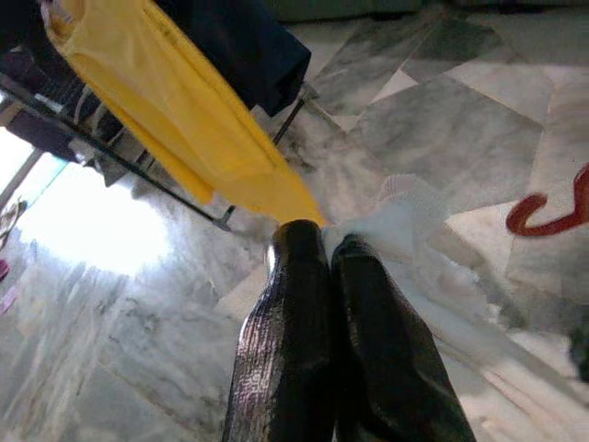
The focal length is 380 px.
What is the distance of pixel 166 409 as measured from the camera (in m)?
0.989

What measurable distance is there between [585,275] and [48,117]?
47.87 inches

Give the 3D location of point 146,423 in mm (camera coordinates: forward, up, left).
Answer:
(1001, -553, 408)

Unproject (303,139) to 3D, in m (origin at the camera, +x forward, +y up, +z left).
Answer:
(1.198, 0.262, -0.022)

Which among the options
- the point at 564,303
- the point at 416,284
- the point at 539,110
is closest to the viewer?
the point at 416,284

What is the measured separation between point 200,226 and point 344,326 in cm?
125.2

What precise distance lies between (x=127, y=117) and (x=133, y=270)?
2.874 ft

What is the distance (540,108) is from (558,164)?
0.158 meters

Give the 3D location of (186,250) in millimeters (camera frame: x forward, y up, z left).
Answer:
(1248, -100, 372)

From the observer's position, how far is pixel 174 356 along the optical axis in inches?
41.66

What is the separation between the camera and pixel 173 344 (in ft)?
3.553

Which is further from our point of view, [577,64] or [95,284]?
[95,284]

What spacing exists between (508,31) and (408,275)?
3.736ft

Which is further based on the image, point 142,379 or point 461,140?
point 142,379

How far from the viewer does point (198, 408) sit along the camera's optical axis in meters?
0.938

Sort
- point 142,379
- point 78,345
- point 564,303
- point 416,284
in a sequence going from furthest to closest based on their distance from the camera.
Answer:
point 78,345, point 142,379, point 564,303, point 416,284

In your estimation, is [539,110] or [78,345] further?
[78,345]

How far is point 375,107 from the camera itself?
3.603 ft

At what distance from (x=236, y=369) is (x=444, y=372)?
34 millimetres

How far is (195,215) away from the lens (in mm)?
1308

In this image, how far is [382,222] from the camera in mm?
109

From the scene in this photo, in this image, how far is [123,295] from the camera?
1.317 metres

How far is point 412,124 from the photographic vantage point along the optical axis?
999 millimetres
